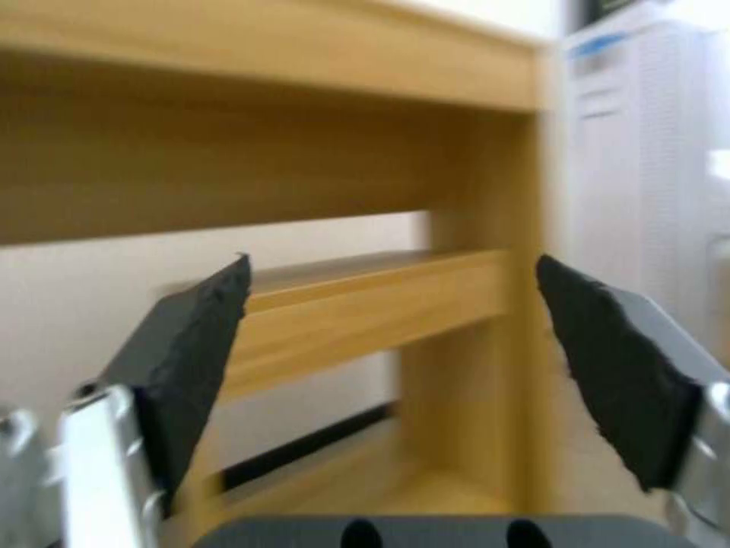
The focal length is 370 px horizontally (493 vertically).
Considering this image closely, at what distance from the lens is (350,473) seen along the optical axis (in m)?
0.899

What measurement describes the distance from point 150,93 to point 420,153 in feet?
2.007

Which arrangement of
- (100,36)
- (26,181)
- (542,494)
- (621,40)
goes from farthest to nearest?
(621,40), (542,494), (26,181), (100,36)

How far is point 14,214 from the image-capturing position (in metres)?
0.558

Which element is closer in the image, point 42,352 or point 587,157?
point 42,352

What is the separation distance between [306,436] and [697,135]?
1.664 m

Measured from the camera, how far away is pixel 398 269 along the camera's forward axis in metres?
0.617

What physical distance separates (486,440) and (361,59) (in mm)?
620

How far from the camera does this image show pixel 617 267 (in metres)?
1.327

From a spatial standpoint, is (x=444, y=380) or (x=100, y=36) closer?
(x=100, y=36)

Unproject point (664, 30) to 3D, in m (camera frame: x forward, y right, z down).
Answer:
(1.231, 1.003, -0.620)

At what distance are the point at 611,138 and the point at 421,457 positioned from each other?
1.085m

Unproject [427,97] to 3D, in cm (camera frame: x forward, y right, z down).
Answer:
(61.5, 10.1, -22.3)

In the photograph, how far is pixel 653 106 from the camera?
1.225 m

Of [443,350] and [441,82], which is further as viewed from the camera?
[443,350]

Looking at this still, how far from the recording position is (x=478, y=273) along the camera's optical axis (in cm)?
73.2

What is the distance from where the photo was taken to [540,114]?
739mm

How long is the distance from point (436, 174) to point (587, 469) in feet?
2.395

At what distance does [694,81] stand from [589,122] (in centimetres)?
40.2

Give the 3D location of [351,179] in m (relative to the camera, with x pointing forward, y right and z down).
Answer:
(0.852, -0.036, -0.165)

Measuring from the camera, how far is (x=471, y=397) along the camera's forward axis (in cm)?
81.0

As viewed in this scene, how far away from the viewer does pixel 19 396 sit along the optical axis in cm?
84.5

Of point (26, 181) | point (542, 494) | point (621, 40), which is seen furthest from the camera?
point (621, 40)
